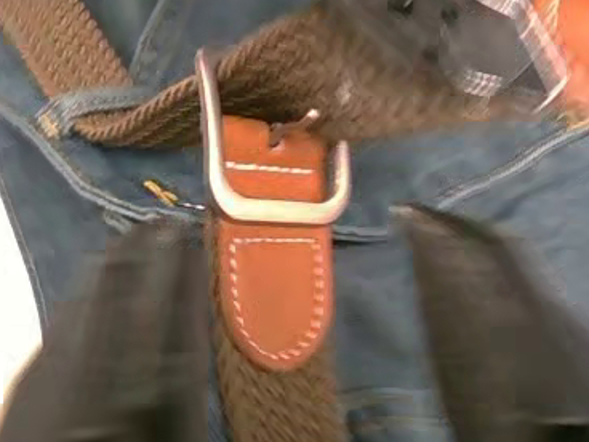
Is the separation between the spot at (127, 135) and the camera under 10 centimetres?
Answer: no
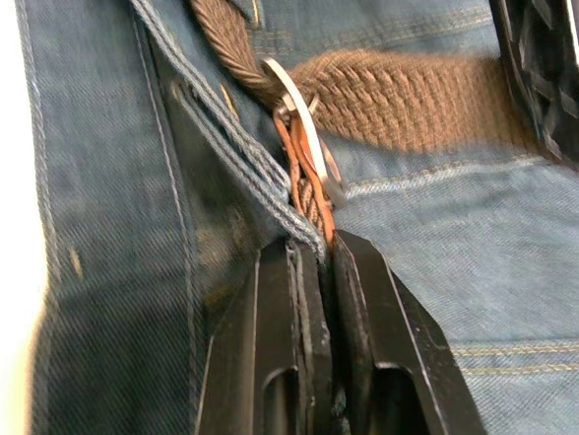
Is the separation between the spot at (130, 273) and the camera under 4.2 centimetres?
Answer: no
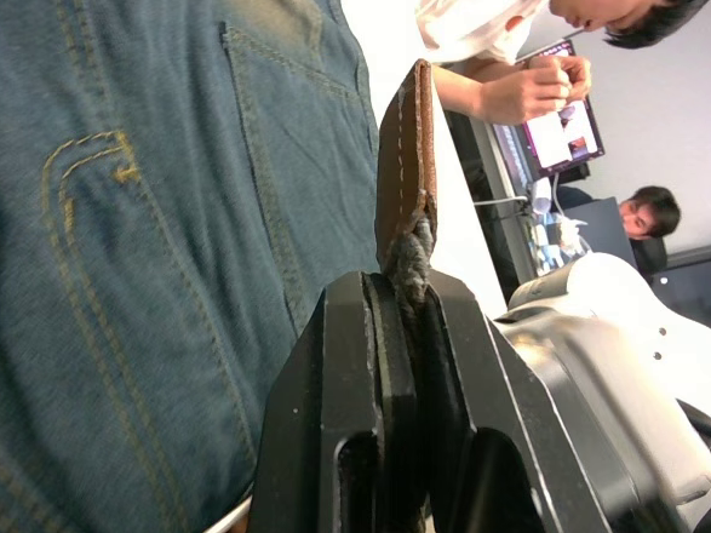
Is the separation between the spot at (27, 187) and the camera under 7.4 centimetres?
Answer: no
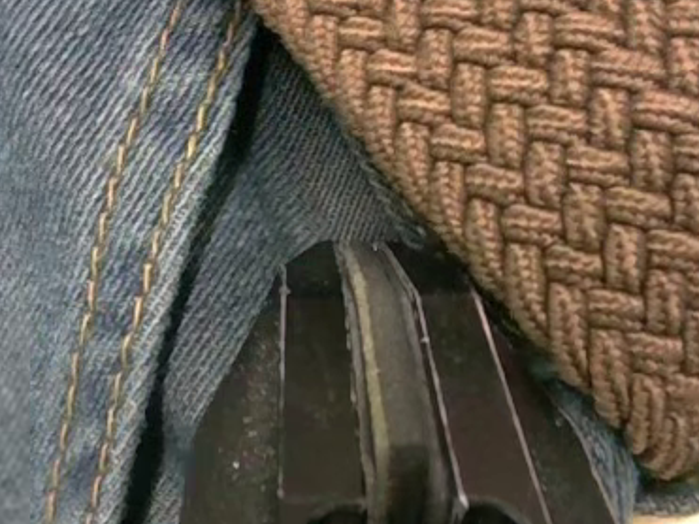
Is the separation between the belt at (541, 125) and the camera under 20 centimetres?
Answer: yes
